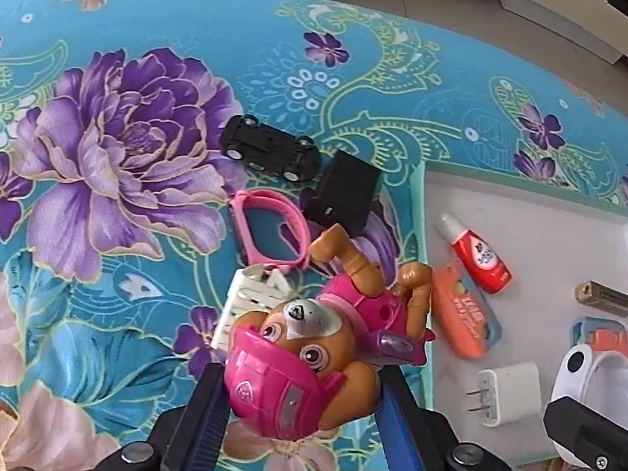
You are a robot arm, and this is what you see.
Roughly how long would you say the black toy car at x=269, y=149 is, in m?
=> Estimated 0.075 m.
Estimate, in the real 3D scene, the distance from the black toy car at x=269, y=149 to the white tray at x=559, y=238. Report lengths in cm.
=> 28.1 cm
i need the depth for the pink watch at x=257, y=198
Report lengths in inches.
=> It's 11.3 in away.
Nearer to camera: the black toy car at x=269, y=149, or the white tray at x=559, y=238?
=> It looks like the black toy car is nearer.
